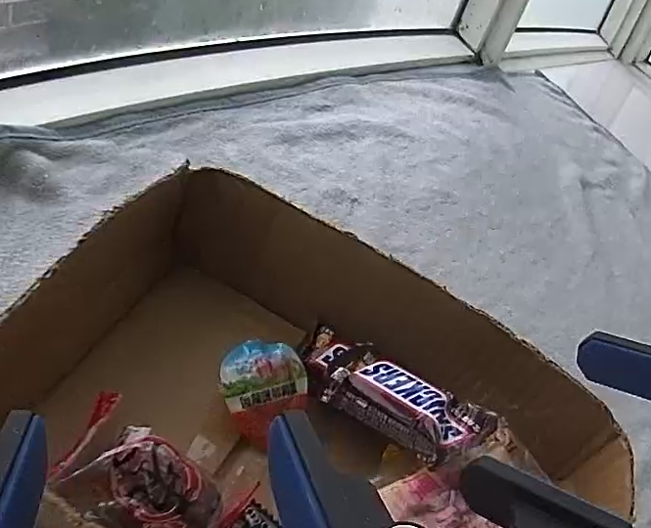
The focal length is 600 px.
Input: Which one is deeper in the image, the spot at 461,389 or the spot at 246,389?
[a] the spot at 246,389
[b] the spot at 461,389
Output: b
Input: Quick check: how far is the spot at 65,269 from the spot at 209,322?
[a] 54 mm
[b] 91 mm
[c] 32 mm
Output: b
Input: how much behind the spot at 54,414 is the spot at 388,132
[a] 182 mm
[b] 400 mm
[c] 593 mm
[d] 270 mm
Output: d
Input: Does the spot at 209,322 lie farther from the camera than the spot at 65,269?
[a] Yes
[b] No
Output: a
